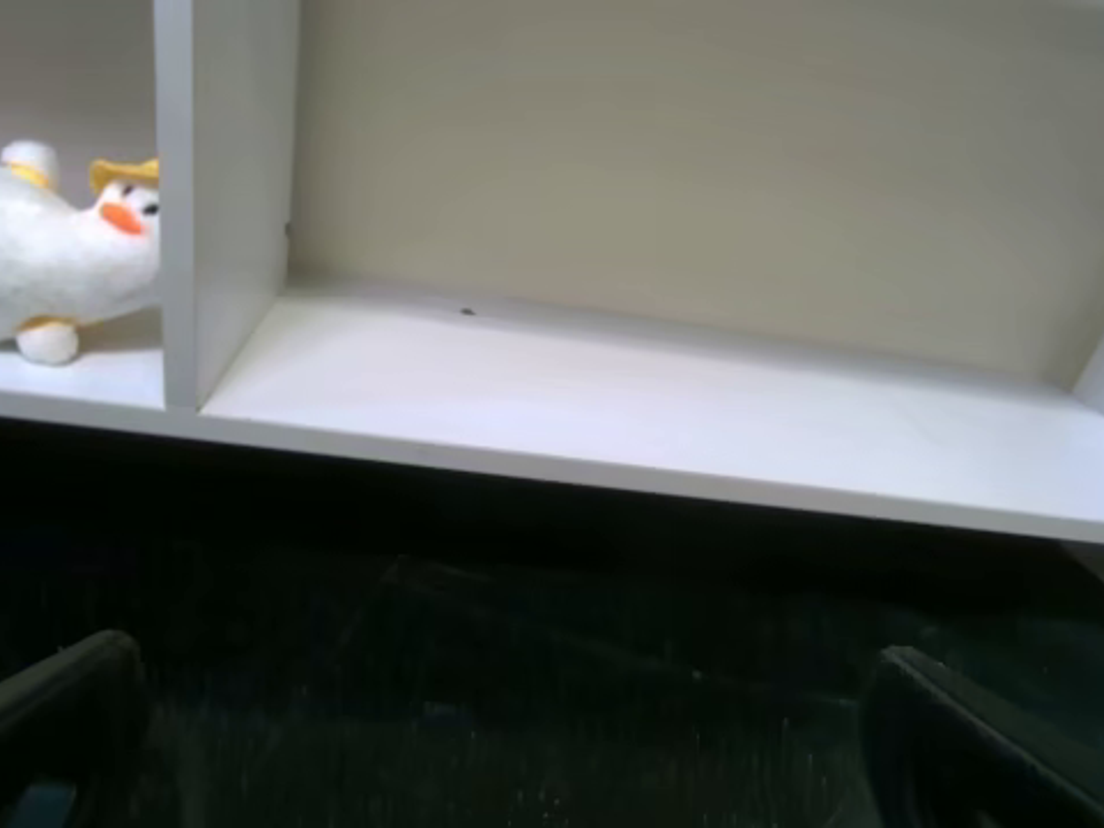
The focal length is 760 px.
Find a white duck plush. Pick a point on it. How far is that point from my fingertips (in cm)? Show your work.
Where the fingertips would meet: pixel (506, 652), depth ~ 9.9 cm
White duck plush: pixel (10, 265), depth ~ 29.3 cm
Ahead = object depth - fingertip depth = 29.3 - 9.9 = 19.4 cm
Right of the fingertips ~ -19.4 cm
Down from the fingertips ~ -9.1 cm
Straight-line distance = sqrt(ahead**2 + right**2 + down**2) = sqrt(19.4**2 + (-19.4)**2 + (-9.1)**2) = 28.9 cm
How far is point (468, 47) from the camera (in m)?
0.425
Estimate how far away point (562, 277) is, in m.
0.492
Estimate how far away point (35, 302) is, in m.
0.301
